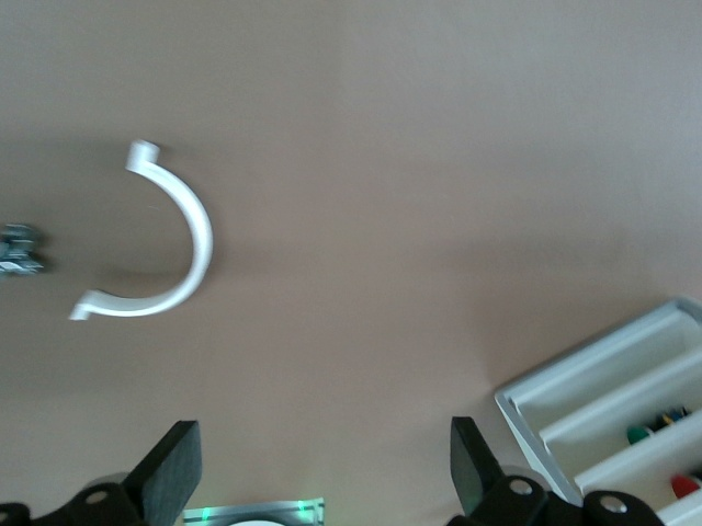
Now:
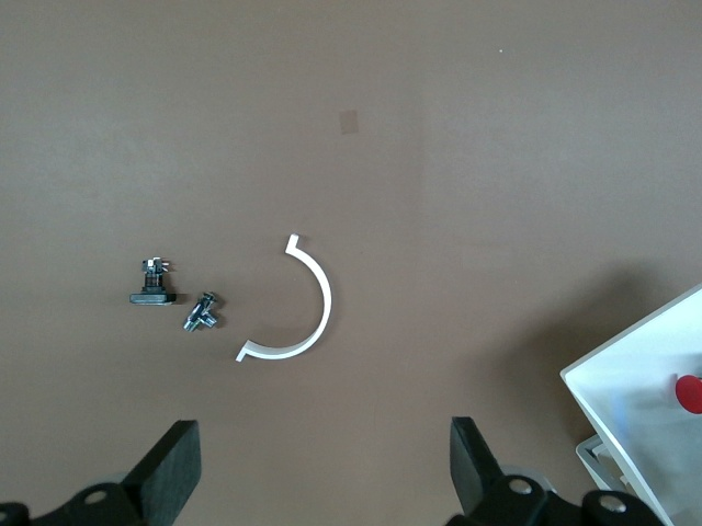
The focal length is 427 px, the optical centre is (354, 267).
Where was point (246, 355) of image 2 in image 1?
[90, 313]
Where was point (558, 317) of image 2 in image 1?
[495, 261]
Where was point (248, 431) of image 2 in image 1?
[107, 399]
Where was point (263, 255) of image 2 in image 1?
[100, 171]
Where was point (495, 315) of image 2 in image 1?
[422, 258]
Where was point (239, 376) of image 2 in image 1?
[82, 340]
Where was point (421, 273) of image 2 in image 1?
[333, 203]
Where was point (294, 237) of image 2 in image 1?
[148, 147]
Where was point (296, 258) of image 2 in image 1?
[150, 178]
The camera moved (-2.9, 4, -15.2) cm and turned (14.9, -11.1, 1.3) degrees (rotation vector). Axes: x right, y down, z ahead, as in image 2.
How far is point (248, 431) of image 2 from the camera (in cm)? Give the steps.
In image 1: (107, 399)
Lens distortion: small
Without the rotation = (107, 399) rotated by (-14.9, 11.1, -1.3) degrees = (190, 520)
Shift in y = 520 - 431 = 89 px
Pixels from centre = 520 - 267 = 253 px
Depth = (focal length * move down - pixels from centre * move ahead) / shift = (427 * 4 - 253 * (-15.2)) / 89 = (1708 - (-3845.6)) / 89 = 5553.6 / 89 = 62.4 cm
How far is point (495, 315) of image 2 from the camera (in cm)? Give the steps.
In image 1: (422, 258)
Lens distortion: small
Without the rotation = (422, 258) rotated by (-14.9, 11.1, -1.3) degrees = (516, 371)
Shift in y = 371 - 315 = 56 px
Pixels from centre = 371 - 267 = 104 px
Depth = (focal length * move down - pixels from centre * move ahead) / shift = (427 * 4 - 104 * (-15.2)) / 56 = (1708 - (-1580.8)) / 56 = 3288.8 / 56 = 58.7 cm
